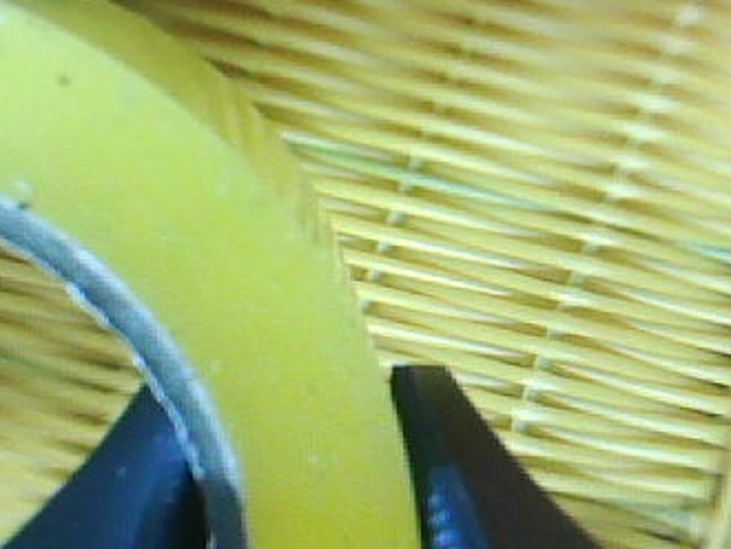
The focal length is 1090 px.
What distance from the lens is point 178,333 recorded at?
82 mm

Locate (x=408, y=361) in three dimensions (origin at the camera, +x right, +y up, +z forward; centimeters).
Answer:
(0.8, -1.6, 20.3)

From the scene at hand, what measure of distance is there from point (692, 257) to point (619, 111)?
0.03m

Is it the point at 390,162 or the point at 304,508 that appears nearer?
the point at 304,508

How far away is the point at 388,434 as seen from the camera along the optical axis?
0.288ft

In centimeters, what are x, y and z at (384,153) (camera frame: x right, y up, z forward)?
(0.3, 2.2, 19.8)

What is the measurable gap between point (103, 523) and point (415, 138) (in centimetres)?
13.1

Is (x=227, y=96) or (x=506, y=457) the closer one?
(x=506, y=457)

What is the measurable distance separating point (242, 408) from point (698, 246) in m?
0.14

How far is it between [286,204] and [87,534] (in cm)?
2.9

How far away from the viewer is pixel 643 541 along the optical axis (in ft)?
0.70

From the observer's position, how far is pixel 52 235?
0.261ft

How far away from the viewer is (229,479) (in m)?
0.09

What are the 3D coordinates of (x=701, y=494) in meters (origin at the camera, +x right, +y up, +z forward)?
(0.061, -0.040, 0.211)

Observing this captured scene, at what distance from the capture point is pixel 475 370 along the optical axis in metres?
0.20

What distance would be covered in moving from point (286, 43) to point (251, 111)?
0.07m

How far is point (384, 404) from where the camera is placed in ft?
0.29

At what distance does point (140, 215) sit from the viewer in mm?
80

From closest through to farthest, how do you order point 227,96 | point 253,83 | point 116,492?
point 116,492 < point 227,96 < point 253,83

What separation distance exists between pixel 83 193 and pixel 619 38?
14.0 centimetres

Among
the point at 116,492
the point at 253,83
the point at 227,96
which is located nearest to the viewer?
the point at 116,492

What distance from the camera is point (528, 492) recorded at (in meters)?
0.09

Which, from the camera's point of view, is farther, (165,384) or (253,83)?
(253,83)
